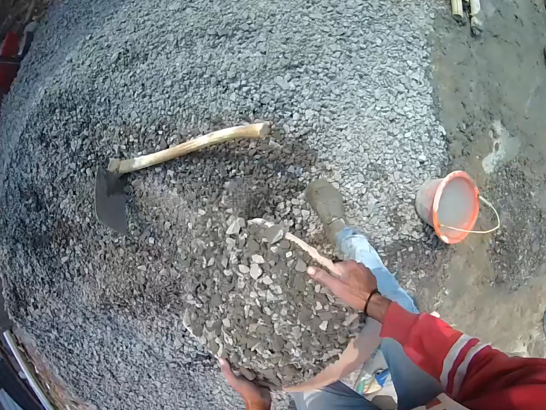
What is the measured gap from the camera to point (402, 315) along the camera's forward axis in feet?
1.19

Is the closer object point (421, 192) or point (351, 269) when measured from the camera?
point (351, 269)

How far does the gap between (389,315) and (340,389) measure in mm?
368

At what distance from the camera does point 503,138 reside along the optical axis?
1.10 m

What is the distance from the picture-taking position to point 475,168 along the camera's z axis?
1125mm

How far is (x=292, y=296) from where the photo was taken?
0.48m

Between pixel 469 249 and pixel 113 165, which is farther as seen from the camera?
pixel 469 249

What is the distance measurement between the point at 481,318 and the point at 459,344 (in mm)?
1787

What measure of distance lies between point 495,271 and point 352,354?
1.27 meters

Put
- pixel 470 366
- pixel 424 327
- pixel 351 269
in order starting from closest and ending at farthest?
pixel 470 366 → pixel 424 327 → pixel 351 269

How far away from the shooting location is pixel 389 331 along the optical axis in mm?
380

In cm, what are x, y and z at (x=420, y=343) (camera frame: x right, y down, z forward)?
(22.4, 21.5, 32.4)

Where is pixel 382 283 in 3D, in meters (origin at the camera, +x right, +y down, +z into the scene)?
(0.306, 0.221, 0.679)

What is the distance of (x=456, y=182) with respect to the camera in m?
0.85

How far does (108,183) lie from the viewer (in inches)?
32.56

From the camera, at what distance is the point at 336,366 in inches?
23.50

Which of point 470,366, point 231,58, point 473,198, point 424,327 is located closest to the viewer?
point 470,366

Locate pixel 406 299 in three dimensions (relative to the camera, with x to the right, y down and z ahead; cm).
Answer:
(35.1, 25.1, 61.1)

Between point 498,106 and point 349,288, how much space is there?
1.48 meters

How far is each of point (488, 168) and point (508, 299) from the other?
96.6 cm

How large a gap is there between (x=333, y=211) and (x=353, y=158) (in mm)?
214

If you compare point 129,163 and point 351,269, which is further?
point 129,163

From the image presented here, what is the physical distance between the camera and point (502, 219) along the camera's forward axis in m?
1.09
